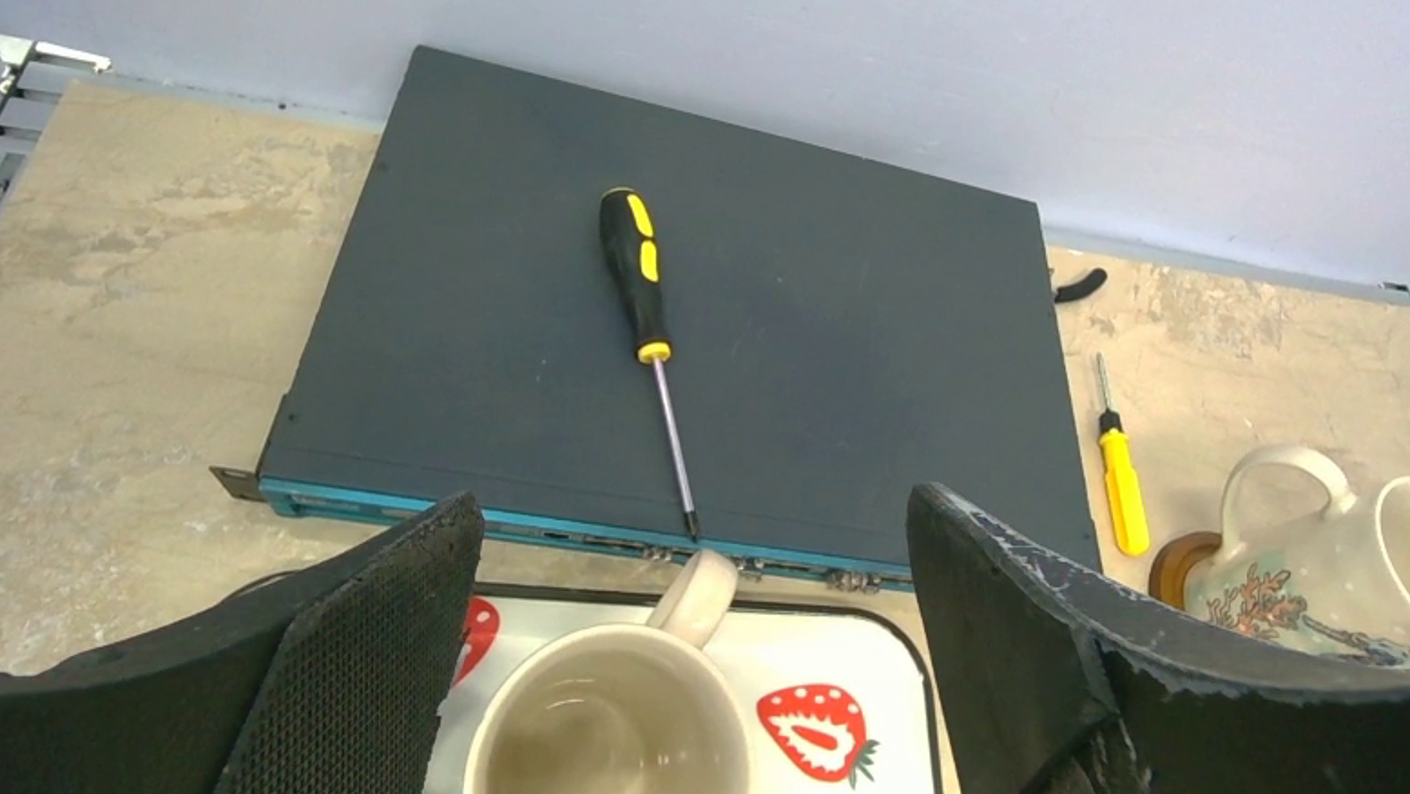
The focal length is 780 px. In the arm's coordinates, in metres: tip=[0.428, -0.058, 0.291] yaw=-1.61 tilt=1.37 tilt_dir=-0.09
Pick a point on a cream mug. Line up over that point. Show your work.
Cream mug: pixel (613, 720)
Spot straight below the gripper: (596, 647)
Offset right in the picture ≈ 0.023 m
Offset up in the picture ≈ -0.011 m
Picture right, in the arm's axes = (cos(yaw), sin(yaw)) = (cos(-1.61), sin(-1.61)) = (-0.039, -0.999)
Picture up, in the arm's axes = (-sin(yaw), cos(yaw)) = (0.999, -0.039)
Move = offset right * picture right + offset up * picture up = 0.023 * (-0.039, -0.999) + (-0.011) * (0.999, -0.039) = (-0.012, -0.023) m
Goal = tip + move = (0.428, -0.058) + (-0.012, -0.023) = (0.416, -0.081) m
Distance to move = sqrt((-0.012)^2 + (-0.023)^2) = 0.026 m
Lined up to begin with (within 0.02 m)? 0.026 >= 0.02, so no
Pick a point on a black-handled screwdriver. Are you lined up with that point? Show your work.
Black-handled screwdriver: pixel (629, 245)
Spot straight below the gripper: (596, 647)
Offset right in the picture ≈ 0.004 m
Offset up in the picture ≈ 0.220 m
Picture right, in the arm's axes = (cos(yaw), sin(yaw)) = (cos(-1.61), sin(-1.61)) = (-0.039, -0.999)
Picture up, in the arm's axes = (-sin(yaw), cos(yaw)) = (0.999, -0.039)
Move = offset right * picture right + offset up * picture up = 0.004 * (-0.039, -0.999) + 0.220 * (0.999, -0.039) = (0.220, -0.013) m
Goal = tip + move = (0.428, -0.058) + (0.220, -0.013) = (0.648, -0.071) m
Distance to move = sqrt(0.220^2 + (-0.013)^2) = 0.220 m
Lined up (within 0.02 m)? 0.220 >= 0.02, so no
